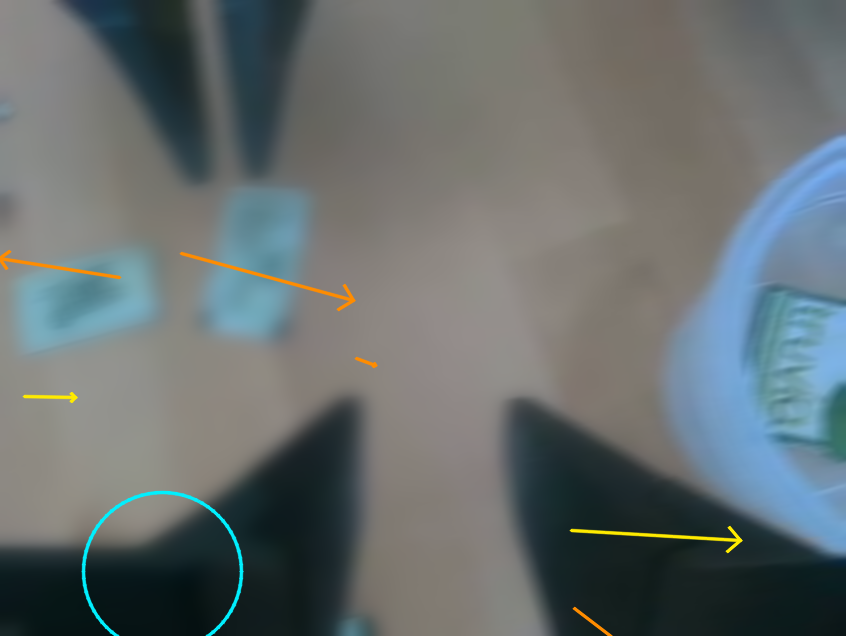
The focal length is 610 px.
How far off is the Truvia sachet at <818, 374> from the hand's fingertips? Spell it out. sixteen centimetres
